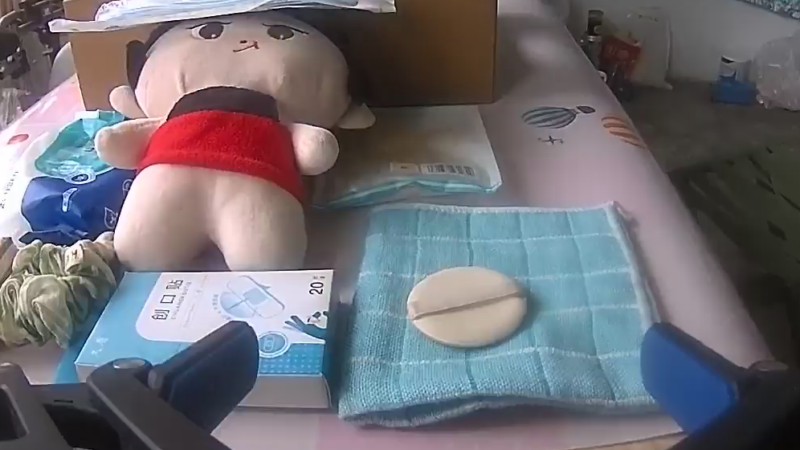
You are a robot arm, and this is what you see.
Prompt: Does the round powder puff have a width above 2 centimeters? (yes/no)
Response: yes

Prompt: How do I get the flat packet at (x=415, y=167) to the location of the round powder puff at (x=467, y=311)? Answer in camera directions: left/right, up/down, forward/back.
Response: right 2.8 centimeters / down 6.6 centimeters / back 11.0 centimeters

